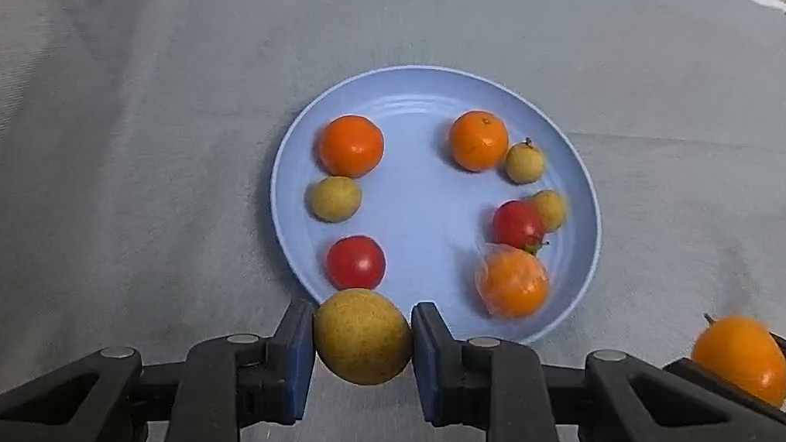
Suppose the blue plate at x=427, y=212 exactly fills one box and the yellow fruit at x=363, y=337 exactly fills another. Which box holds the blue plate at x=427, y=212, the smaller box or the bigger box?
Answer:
The bigger box.
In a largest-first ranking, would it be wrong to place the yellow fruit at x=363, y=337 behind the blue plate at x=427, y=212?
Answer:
No.
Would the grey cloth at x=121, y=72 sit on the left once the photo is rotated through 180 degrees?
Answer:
No.
